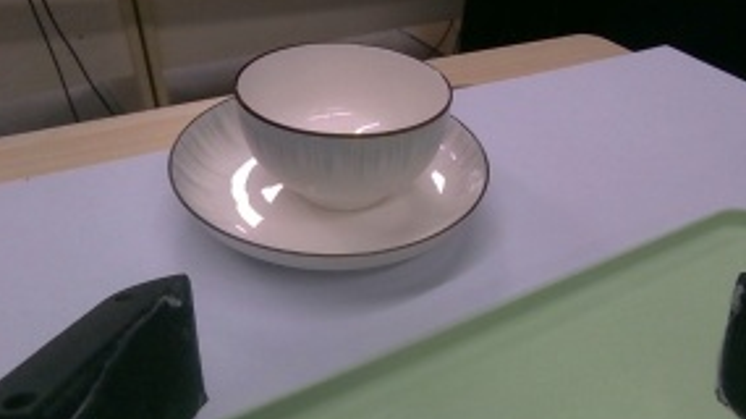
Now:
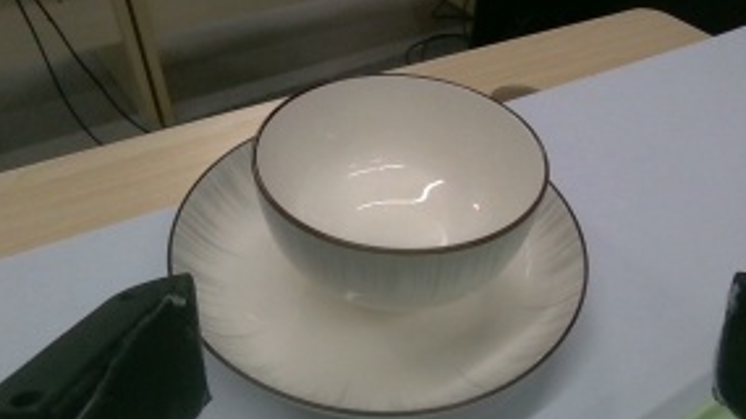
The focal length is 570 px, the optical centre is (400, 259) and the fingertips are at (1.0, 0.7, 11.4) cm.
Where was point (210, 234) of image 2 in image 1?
[202, 158]
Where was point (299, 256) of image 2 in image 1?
[265, 150]
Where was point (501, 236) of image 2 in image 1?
[409, 132]
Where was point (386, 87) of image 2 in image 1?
[342, 53]
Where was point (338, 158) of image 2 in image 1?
[302, 103]
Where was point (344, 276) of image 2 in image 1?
[295, 160]
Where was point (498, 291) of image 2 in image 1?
[422, 204]
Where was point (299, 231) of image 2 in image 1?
[262, 124]
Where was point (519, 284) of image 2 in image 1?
[439, 199]
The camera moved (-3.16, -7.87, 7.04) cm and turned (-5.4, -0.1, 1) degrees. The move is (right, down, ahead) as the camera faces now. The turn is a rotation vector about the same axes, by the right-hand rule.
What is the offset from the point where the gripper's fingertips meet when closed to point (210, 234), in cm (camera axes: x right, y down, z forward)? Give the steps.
Match in image 1: (202, 158)
Lens distortion: small
Without the rotation = (202, 158) rotated by (5.4, 0.1, -1) degrees = (197, 105)
Disparity in y = 105 - 234 = -129 px
Pixels from centre = 105 - 259 = -154 px
Depth = (focal length · move down - pixels from centre · move ahead) / disparity = (570 · (-7.87) - (-154) · 7.04) / (-129) = (-4485.9 - (-1084.16)) / (-129) = -3401.74 / (-129) = 26.4 cm
Right of the camera = (x - centre x) · depth / focal length = (210 - 400) · 26.4 / 570 = -8.8 cm
Down from the camera = (y - centre y) · depth / focal length = (234 - 259) · 26.4 / 570 = -1.2 cm
From the fingertips = (right, down, depth) - fingertips = (-8.8, -1.2, 26.4) - (1.0, 0.7, 11.4) = (-9.8, -1.9, 15.0) cm
Between the fingers? no
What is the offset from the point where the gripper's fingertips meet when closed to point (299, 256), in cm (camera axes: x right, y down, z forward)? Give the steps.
Match in image 1: (265, 150)
Lens distortion: small
Without the rotation = (265, 150) rotated by (5.4, 0.1, -1) degrees = (261, 96)
Disparity in y = 96 - 256 = -160 px
Pixels from centre = 96 - 259 = -163 px
Depth = (focal length · move down - pixels from centre · move ahead) / disparity = (570 · (-7.87) - (-163) · 7.04) / (-160) = (-4485.9 - (-1147.52)) / (-160) = -3338.38 / (-160) = 20.9 cm
Right of the camera = (x - centre x) · depth / focal length = (299 - 400) · 20.9 / 570 = -3.7 cm
Down from the camera = (y - centre y) · depth / focal length = (256 - 259) · 20.9 / 570 = -0.1 cm
From the fingertips = (right, down, depth) - fingertips = (-3.7, -0.1, 20.9) - (1.0, 0.7, 11.4) = (-4.7, -0.8, 9.5) cm
Between the fingers? no
